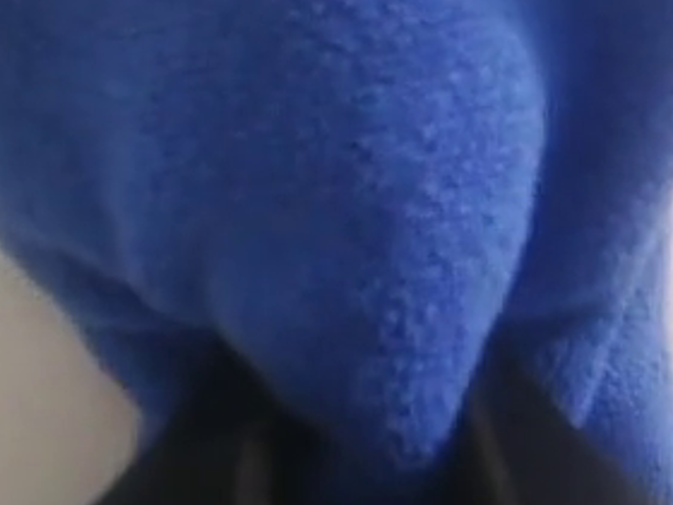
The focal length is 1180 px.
- the point at column 383, row 470 observed depth: 10.0 cm
- the point at column 453, row 18 depth value: 9.5 cm
- depth of the point at column 532, row 30: 10.1 cm
